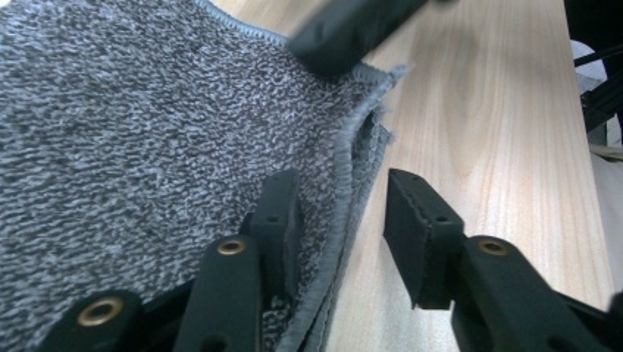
The point at [384, 153] is at a depth of 14 centimeters.
Measured point to point, the point at [384, 153] and the cloth at [147, 147] are 9 centimeters apart.
The depth of the cloth at [147, 147] is 8 centimeters.
In terms of distance to the camera, between the point at [503, 235] and the point at [171, 15] the larger belongs to the point at [503, 235].
The camera sees the point at [240, 253] at a depth of 6 centimeters.
The distance from the camera to the point at [188, 40] is 10 centimeters.
Checking the point at [547, 260] against the point at [494, 128], the one with less depth is the point at [547, 260].
